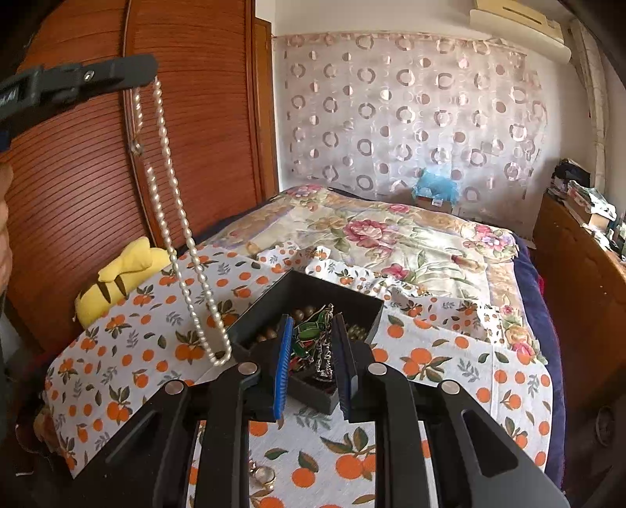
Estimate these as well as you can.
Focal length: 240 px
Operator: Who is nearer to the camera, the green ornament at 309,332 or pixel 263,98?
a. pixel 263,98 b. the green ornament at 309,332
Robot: b.
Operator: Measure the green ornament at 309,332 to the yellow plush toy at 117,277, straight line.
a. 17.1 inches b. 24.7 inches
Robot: b.
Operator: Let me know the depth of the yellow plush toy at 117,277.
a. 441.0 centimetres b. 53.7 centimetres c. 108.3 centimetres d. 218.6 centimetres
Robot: b.
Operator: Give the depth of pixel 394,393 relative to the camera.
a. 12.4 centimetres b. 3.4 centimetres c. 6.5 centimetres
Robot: c.
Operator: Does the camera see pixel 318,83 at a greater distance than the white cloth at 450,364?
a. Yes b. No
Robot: a.
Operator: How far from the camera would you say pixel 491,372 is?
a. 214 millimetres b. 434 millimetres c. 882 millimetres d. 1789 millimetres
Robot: a.
